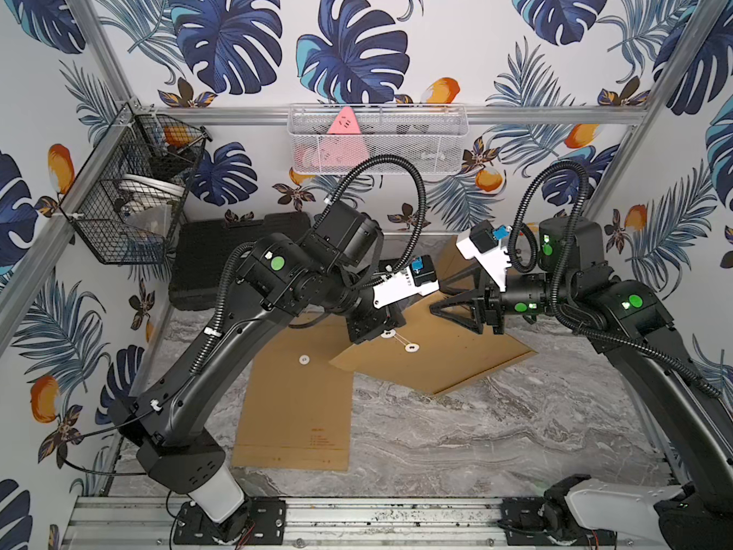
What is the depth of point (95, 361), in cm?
84.3
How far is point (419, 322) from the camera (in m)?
0.635
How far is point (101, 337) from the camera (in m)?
0.860
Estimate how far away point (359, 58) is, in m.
0.869
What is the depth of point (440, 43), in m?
0.846
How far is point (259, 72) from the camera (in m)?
0.889
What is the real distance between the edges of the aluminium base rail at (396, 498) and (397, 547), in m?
0.079
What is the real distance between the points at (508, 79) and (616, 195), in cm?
48.0
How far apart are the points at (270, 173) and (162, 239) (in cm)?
44.0
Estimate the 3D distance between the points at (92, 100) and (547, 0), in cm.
93.1
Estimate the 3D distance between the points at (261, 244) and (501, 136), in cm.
80.3
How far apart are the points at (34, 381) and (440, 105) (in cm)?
96.7
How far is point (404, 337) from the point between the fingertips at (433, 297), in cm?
9.0
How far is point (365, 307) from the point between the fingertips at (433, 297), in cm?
13.2
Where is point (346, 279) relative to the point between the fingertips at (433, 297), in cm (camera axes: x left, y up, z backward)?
12.9, 2.7, 10.5
